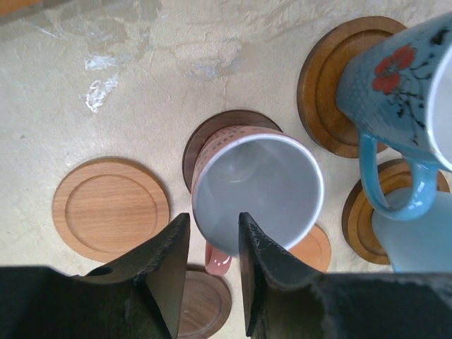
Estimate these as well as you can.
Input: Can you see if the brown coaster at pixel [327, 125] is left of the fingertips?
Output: No
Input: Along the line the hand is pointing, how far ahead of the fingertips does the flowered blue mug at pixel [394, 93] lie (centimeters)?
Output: Roughly 4.0 cm
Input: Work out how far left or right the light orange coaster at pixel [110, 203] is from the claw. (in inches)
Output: Left 3.4 in
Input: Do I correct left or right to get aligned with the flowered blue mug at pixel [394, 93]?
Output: Right
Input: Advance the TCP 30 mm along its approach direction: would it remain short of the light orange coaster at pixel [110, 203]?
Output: Yes
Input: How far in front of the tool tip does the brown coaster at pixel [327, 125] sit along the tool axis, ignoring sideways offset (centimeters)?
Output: Roughly 9.7 cm
